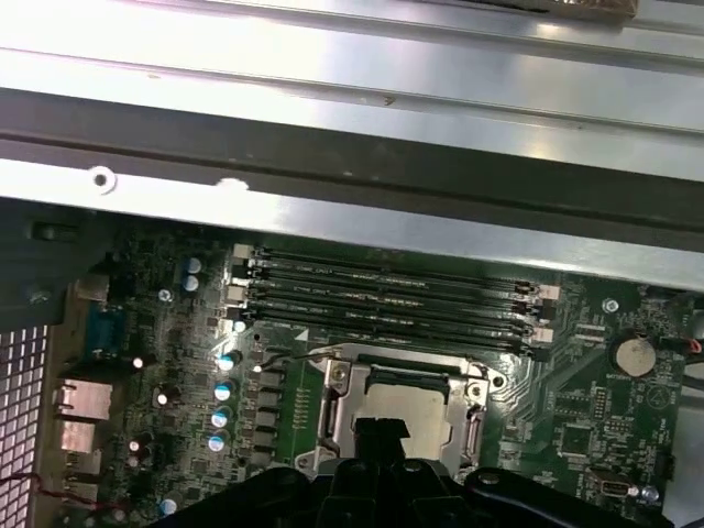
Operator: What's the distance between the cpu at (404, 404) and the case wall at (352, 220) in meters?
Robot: 0.167
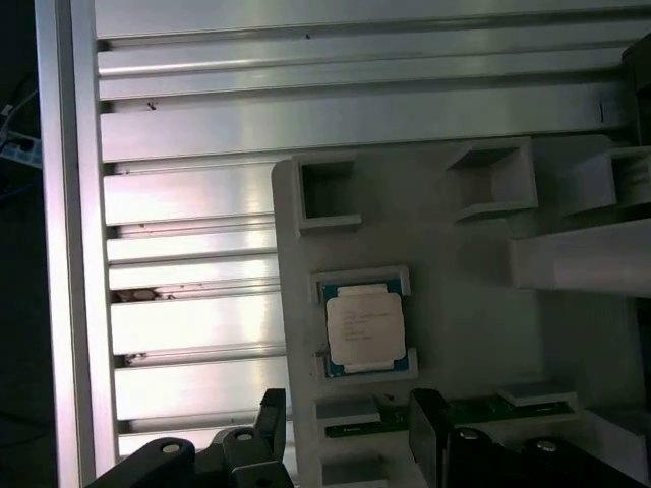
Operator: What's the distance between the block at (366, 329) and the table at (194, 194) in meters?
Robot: 0.133
